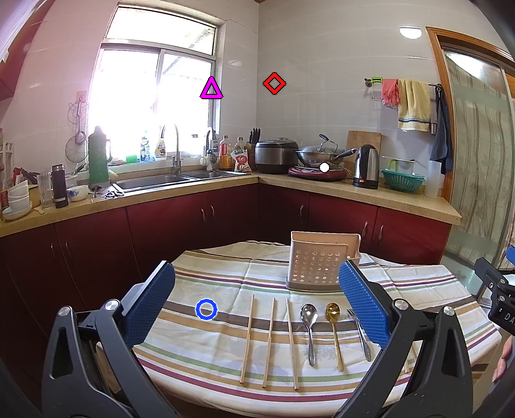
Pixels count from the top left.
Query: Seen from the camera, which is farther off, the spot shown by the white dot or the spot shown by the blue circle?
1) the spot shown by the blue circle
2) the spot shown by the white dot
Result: 2
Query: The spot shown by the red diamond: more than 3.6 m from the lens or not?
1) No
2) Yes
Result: 1
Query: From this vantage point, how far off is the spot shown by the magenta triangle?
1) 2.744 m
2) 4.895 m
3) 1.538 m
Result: 3
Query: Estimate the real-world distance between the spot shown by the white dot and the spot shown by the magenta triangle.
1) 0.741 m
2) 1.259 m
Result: 2
